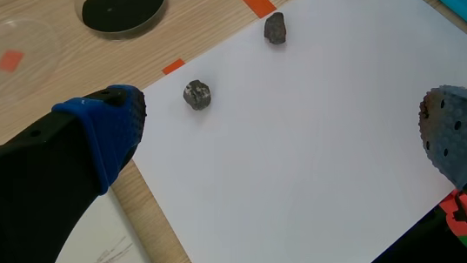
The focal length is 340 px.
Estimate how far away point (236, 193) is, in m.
0.249
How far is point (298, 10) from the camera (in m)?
0.323
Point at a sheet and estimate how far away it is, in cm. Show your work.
Pixel: (319, 147)
Edges: (284, 45), (398, 237)
Span in the image = √((398 - 284)² + (237 - 45)²) = 223 px
Real span ≈ 17.5 cm
Distance = focal length × real span / span in the image = 340 × 17.5 / 223 = 26.7 cm
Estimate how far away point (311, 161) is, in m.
0.258
